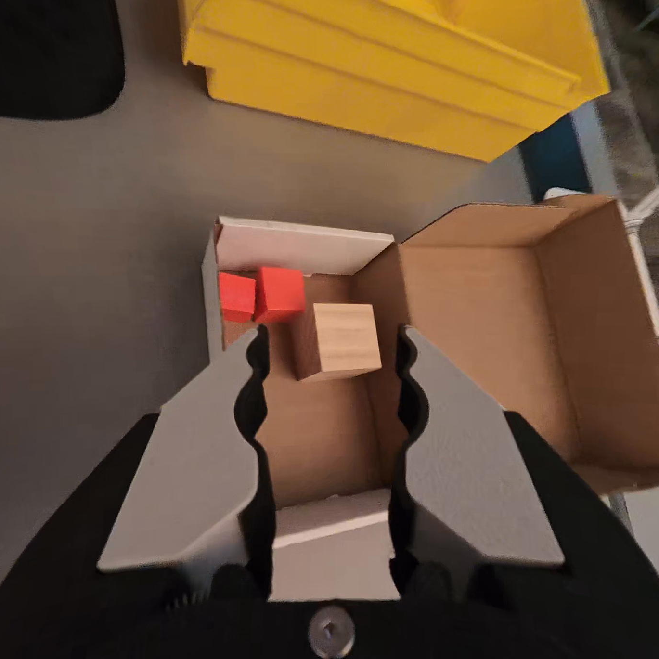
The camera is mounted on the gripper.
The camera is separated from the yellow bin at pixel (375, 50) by 25 cm.
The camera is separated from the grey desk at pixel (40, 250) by 21 cm.
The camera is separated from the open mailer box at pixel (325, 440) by 24 cm.
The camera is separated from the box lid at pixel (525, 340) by 24 cm.
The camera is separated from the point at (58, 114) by 23 cm.
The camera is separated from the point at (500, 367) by 23 cm.
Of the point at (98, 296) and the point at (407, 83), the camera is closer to the point at (98, 296).
